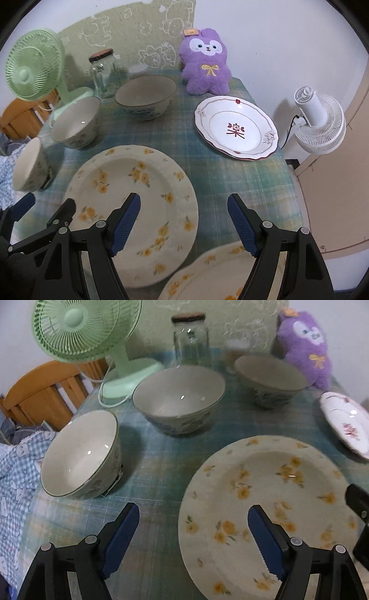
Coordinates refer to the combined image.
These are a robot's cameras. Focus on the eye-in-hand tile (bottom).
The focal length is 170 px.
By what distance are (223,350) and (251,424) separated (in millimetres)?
293

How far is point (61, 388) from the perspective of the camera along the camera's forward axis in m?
0.55

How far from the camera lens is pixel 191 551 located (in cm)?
12.8

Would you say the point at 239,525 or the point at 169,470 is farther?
the point at 169,470

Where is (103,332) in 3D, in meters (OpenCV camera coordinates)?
(-0.134, -0.191, 0.207)

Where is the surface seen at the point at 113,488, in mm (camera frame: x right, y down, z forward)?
(-96, 51, 214)

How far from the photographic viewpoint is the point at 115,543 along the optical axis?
0.07 m

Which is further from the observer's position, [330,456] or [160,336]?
[160,336]

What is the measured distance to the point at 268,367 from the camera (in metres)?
0.26

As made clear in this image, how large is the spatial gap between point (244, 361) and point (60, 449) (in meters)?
0.32

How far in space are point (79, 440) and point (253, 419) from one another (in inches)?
10.38

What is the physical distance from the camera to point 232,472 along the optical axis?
17.8 centimetres

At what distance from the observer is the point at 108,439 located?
202 mm

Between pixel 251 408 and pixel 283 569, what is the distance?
26.1 cm

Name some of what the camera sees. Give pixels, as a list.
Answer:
- yellow-flower plate [271,514]

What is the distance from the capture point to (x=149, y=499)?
19.8cm

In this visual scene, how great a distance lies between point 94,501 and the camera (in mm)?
204

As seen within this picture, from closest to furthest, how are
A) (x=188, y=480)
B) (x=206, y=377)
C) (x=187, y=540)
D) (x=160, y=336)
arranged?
(x=187, y=540)
(x=188, y=480)
(x=206, y=377)
(x=160, y=336)
